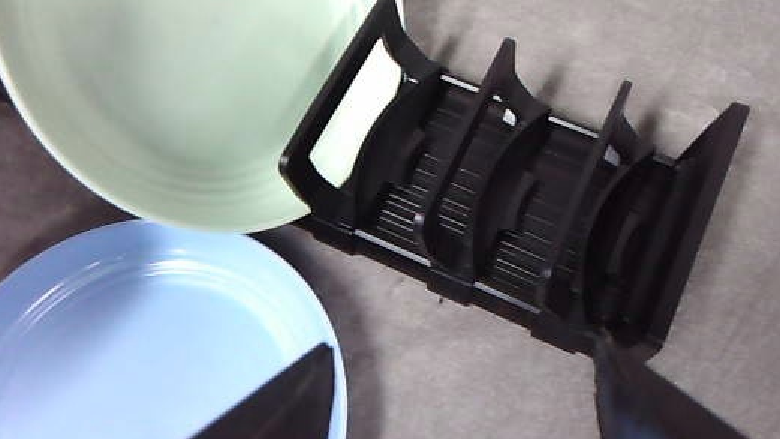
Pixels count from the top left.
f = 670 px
Input: How far forward must the end effector still travel before its fingertips draw even with the blue plate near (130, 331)? I need it in cm. Leave out the unit.
Output: 19.4
Input: Are the gripper and the black rack near (520, 226) aligned to within 3 centimetres? (yes/no)
Output: No
Input: Where is the blue plate left-right relative to the gripper fingers, and how far? I need it in cm. Leave out the unit. Positive means right.
Output: -16.8
Input: From the tips of the fingers, how far forward along the approach axis is the black rack near (520, 226)? I need it in cm. Leave out the unit.
Output: 22.1
